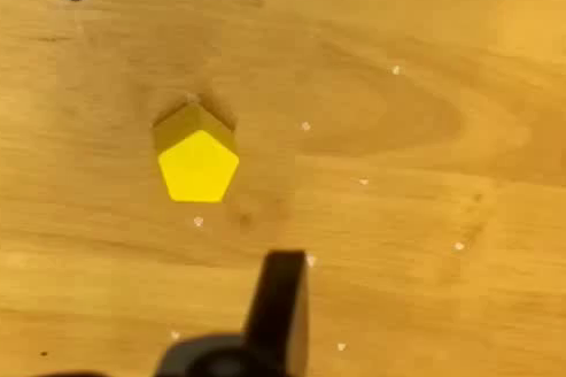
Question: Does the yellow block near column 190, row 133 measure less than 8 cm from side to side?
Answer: Yes

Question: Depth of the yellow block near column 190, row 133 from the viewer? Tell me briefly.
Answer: Somewhere near 42.4 cm.

